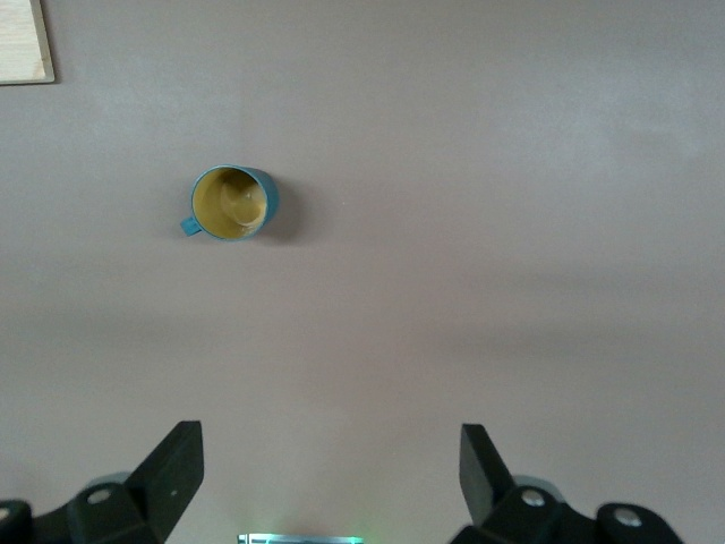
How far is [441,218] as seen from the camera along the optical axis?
1.856 feet

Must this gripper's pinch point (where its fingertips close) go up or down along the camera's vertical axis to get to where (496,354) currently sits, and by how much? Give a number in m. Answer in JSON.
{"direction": "down", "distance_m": 0.053}

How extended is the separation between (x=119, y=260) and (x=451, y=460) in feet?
1.80

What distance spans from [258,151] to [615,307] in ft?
1.70

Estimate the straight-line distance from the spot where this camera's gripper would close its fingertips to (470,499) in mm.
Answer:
53

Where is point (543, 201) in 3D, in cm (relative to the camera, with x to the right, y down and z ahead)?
(22.8, -9.3, 56.1)

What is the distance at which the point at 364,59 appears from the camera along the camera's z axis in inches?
20.46

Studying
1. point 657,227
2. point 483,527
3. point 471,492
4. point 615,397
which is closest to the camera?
point 483,527

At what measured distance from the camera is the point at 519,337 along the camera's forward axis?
23.85 inches

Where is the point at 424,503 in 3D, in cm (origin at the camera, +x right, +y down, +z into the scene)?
(9.1, 35.4, 67.1)

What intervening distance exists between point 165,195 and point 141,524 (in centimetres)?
53.0

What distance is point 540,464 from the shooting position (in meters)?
0.66

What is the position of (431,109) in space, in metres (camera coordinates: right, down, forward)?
(0.080, -0.201, 0.534)

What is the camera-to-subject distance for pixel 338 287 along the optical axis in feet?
1.93

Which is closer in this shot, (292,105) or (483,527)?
(483,527)

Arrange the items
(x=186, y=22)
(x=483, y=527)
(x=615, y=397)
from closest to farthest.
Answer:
(x=483, y=527), (x=186, y=22), (x=615, y=397)

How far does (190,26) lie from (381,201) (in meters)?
0.30

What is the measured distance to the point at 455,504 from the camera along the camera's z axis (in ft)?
2.20

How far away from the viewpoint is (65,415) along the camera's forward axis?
0.63 meters

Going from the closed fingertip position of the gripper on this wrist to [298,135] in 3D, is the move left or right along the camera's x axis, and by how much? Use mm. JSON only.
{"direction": "left", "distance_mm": 72}

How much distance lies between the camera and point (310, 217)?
0.56m

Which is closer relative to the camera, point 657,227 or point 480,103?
point 480,103

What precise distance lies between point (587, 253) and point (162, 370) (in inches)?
23.76

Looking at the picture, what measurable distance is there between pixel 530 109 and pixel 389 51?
0.19 meters

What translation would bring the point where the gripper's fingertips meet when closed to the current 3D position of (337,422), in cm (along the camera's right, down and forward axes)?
(-3.0, 15.6, 47.2)

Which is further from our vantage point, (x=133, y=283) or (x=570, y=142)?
(x=133, y=283)

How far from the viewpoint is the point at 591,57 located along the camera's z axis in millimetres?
520
